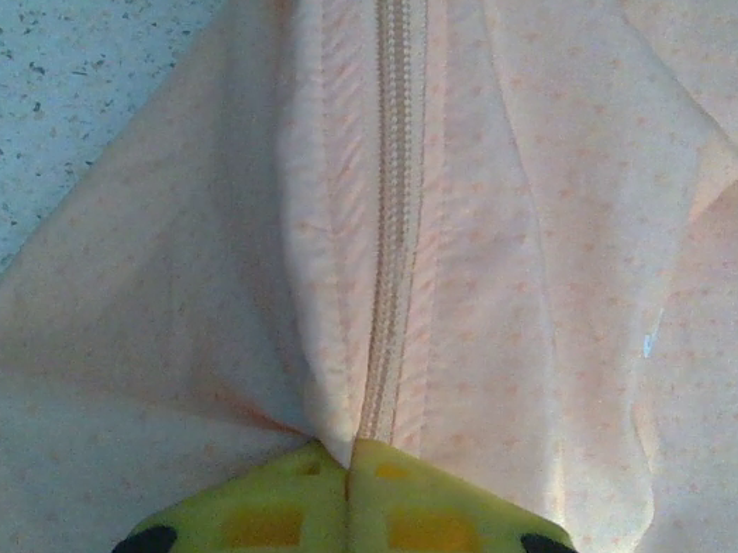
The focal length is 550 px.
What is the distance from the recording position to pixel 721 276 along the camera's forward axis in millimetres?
188

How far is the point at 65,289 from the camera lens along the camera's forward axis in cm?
15.1

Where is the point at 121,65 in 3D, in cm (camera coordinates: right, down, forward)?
(-8.1, -7.0, 17.5)

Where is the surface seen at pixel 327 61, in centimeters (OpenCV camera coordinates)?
(-0.7, -3.8, 9.6)

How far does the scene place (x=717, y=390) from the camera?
0.181 meters

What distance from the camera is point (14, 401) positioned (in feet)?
0.444

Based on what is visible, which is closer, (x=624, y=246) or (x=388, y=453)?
(x=388, y=453)

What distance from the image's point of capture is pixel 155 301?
15.1 cm

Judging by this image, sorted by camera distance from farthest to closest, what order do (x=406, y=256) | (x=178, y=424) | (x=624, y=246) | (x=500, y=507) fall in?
(x=624, y=246) > (x=178, y=424) > (x=406, y=256) > (x=500, y=507)

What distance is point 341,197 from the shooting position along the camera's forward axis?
9.5 cm

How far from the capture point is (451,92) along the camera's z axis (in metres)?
0.107

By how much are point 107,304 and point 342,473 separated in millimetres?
103

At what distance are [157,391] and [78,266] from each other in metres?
0.045

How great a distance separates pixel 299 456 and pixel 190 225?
91 millimetres

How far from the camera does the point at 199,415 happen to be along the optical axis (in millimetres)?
128

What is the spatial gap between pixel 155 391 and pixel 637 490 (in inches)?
5.24

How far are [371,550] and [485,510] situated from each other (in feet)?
0.056

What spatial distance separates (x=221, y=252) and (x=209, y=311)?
1.6 centimetres

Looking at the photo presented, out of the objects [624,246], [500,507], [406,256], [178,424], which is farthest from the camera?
[624,246]

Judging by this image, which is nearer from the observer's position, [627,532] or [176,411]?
[176,411]

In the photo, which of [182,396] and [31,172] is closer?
[182,396]

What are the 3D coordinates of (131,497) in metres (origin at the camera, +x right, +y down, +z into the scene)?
(-0.058, 0.054, 0.129)

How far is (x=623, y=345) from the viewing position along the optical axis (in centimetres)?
15.4
